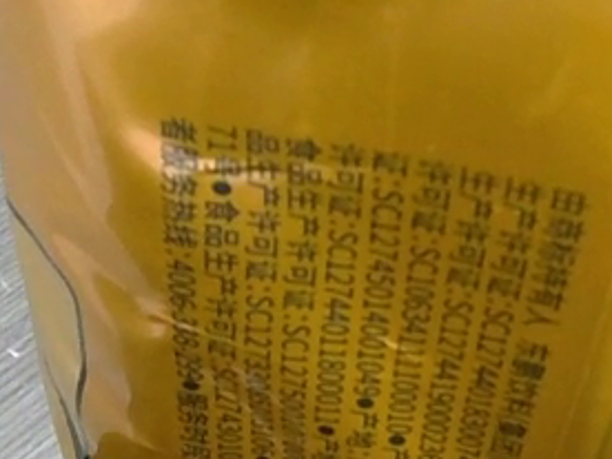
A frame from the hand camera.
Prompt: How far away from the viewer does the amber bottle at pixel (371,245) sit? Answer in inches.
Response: about 2.4 in

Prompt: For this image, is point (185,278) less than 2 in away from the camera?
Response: nope

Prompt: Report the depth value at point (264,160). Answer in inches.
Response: about 2.4 in

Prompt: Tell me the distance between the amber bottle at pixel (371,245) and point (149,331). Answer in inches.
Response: about 0.8 in

